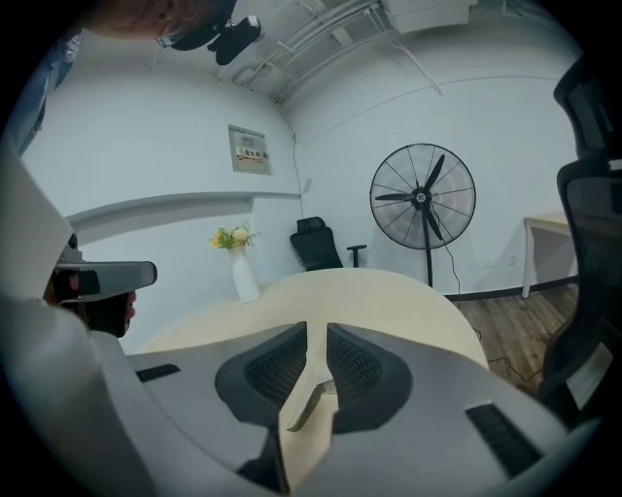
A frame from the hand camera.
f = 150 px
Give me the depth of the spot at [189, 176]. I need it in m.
0.831 m
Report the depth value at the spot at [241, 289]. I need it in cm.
56.8 cm
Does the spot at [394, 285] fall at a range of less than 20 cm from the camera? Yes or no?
no
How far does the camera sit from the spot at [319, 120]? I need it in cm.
152.8 cm
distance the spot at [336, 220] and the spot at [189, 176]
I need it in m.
1.529 m
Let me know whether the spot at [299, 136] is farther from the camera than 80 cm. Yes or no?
yes
